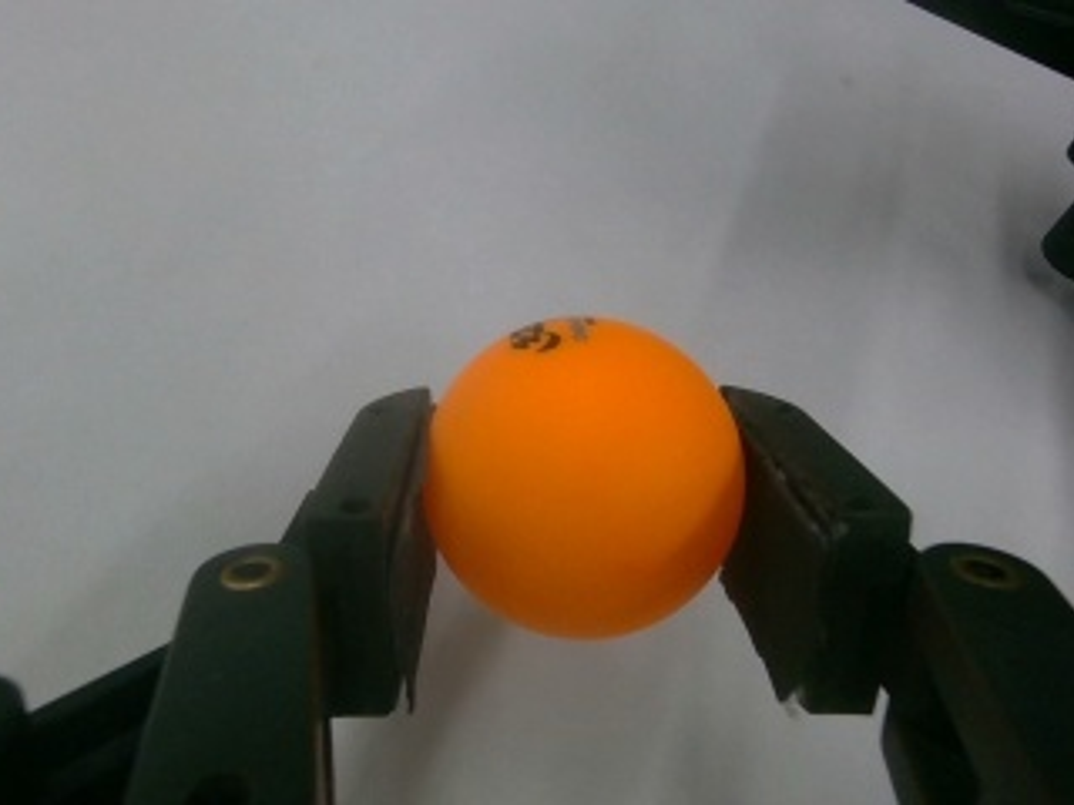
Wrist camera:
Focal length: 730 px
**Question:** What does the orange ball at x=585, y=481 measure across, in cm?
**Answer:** 3.3 cm

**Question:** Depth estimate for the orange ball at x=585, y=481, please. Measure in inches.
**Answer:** Roughly 2.7 in from the viewpoint.

